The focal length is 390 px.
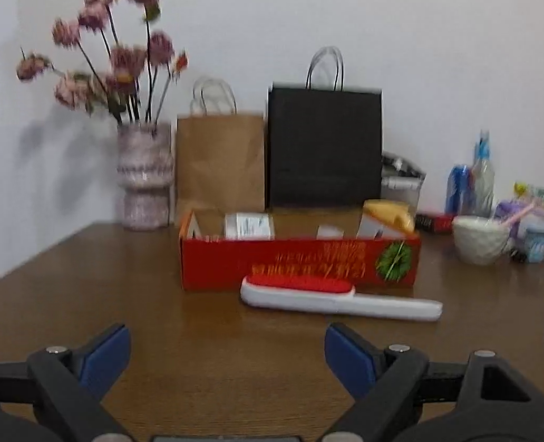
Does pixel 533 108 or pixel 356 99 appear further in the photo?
pixel 533 108

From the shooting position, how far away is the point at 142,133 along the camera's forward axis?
2.655 feet

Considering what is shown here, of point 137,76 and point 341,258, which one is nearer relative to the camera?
point 341,258

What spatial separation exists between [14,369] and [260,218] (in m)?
0.61

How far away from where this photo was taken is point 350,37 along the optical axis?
0.92m

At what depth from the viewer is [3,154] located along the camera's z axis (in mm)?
903

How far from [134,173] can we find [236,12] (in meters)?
0.48

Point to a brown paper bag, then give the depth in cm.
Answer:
[221, 159], 89.3 cm

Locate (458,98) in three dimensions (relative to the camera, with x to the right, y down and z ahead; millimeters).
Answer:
(526, -339, 971)

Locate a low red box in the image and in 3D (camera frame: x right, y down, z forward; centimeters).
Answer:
[299,257], at (3.6, 4.6, 50.4)

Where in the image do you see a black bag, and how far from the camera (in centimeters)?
[324, 146], 86.0 centimeters

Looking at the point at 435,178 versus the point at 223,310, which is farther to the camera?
the point at 435,178

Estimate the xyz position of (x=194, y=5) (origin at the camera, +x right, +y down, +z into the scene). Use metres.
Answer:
(-0.184, -0.548, 0.879)

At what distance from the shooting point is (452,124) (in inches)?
38.76

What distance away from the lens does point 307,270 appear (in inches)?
20.08

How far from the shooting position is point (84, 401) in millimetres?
68

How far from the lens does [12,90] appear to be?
2.863ft

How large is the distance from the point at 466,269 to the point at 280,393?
1.576 feet

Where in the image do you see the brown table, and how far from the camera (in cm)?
(71, 297), 44.8 cm

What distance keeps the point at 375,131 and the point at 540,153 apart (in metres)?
0.64

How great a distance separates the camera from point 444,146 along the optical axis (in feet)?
3.26
